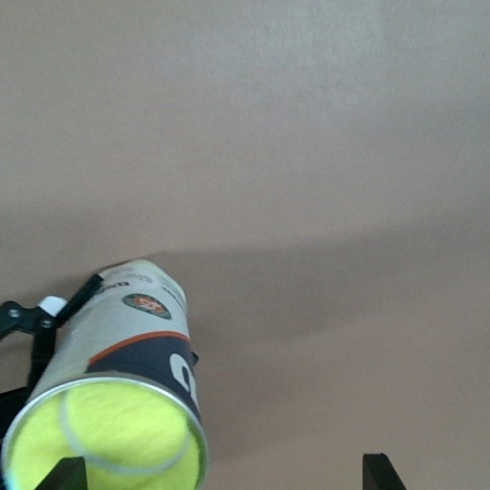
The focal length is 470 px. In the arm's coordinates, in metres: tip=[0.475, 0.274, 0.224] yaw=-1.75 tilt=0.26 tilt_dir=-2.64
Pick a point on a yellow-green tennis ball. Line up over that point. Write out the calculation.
Yellow-green tennis ball: at (134, 438)
Spot straight below the gripper: (192, 280)
Offset right in the image ≈ -0.033 m
Offset up in the image ≈ -0.002 m
Image right, in the arm's axes = (cos(yaw), sin(yaw)) = (cos(-1.75), sin(-1.75)) = (-0.178, -0.984)
Image up, in the arm's axes = (-sin(yaw), cos(yaw)) = (0.984, -0.178)
Move = offset right × image right + offset up × image up = -0.033 × (-0.178, -0.984) + (-0.002) × (0.984, -0.178) = (0.004, 0.033) m
New position = tip + move = (0.475, 0.274) + (0.004, 0.033) = (0.479, 0.307) m
Length of the move = √(0.004² + 0.033²) = 0.033 m
Lined up already (within 0.02 m)? 0.033 ≥ 0.02, so no
